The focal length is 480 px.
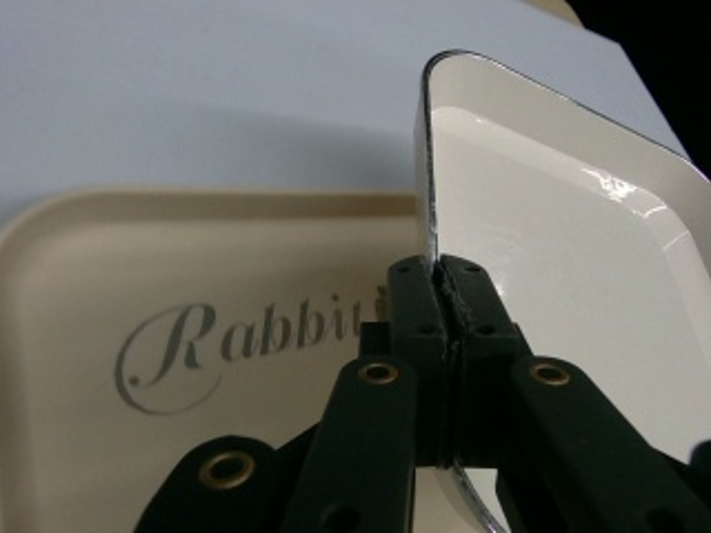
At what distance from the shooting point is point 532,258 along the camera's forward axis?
18.6cm

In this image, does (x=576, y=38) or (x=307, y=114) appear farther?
(x=576, y=38)

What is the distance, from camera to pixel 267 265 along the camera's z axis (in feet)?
0.60

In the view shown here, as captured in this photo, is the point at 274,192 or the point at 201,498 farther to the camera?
the point at 274,192

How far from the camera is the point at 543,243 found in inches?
7.62

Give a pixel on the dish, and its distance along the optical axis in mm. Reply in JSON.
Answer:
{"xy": [587, 300], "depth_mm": 188}

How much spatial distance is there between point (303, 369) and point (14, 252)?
0.09 meters

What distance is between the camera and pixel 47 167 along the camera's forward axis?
0.544 feet

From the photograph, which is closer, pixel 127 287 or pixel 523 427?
pixel 523 427

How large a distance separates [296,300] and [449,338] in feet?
0.35

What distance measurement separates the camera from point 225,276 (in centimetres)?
17.3

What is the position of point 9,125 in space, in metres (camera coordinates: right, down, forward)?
(-0.113, -0.046, 0.167)

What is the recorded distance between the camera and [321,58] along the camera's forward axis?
0.26m

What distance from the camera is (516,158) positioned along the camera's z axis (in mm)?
214

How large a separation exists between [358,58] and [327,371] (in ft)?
0.62

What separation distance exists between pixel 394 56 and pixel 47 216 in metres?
0.22

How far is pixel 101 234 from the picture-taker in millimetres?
157

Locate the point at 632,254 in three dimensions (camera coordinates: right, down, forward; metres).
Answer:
(0.130, -0.006, 0.216)
